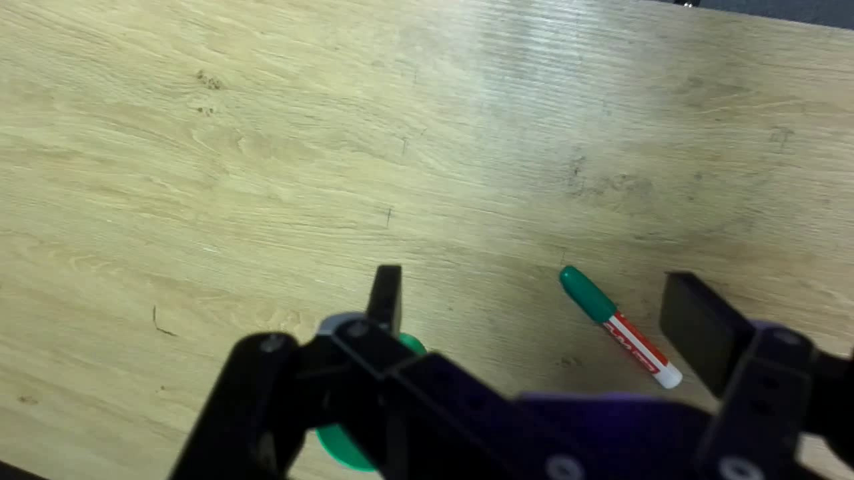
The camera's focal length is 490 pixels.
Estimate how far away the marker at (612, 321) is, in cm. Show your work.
Real size: about 13.2 cm
Edge pixels: (561, 269), (675, 387)
Size in the image = sqrt((675 - 561)^2 + (387 - 269)^2) = 164 px
Distance = focal length * real size / size in the image = 490 * 13.2 / 164 = 39.4 cm
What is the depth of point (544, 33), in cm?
36.5
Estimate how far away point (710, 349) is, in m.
0.132
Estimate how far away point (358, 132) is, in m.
0.417
